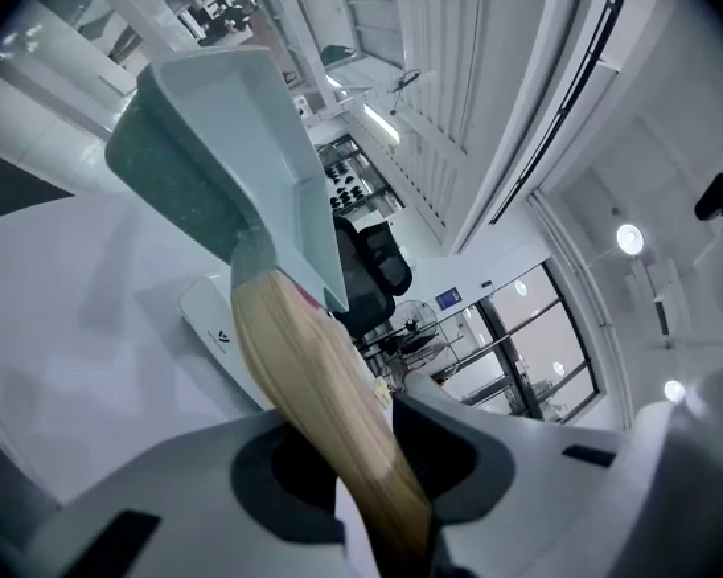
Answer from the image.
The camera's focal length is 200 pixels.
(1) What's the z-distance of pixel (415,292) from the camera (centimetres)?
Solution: ~370.5 centimetres
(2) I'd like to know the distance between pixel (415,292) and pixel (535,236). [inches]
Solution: ~117.2 inches
